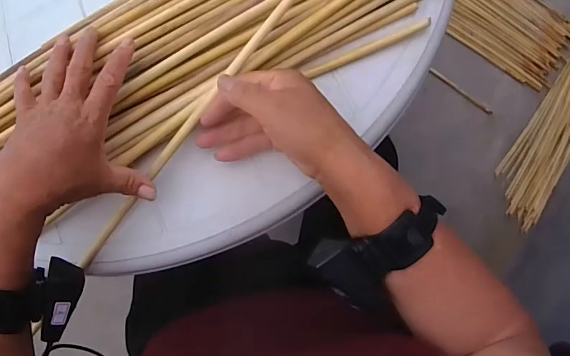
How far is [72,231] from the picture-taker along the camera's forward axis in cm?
38.7

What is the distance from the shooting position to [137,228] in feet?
1.252

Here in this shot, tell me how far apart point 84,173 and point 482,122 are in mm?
1129

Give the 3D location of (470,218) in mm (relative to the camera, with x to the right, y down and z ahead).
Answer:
(508, 128, 1139)

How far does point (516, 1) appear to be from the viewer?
3.848 feet

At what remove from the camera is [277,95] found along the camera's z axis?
0.314 m

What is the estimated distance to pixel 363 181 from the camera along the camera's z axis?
1.011 ft

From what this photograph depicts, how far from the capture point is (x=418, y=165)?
3.903 ft

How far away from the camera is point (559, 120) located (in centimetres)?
114.3

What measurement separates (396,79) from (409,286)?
0.190 m

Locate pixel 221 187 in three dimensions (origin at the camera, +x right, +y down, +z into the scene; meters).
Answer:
(-0.056, 0.009, 0.391)

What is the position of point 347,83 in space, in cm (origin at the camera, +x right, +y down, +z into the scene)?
(5.8, -8.6, 39.4)

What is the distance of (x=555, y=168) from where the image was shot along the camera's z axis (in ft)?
3.726

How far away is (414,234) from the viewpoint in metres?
0.315
